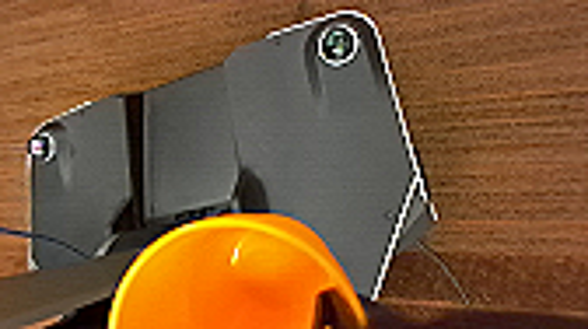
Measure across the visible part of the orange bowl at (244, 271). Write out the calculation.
Physical size ~ 7.3 cm
Edges: (127, 271), (341, 271)
Size in the image = 341 - 127 = 214 px
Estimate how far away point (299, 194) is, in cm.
41.8
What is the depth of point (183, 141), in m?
0.528
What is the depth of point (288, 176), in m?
0.426
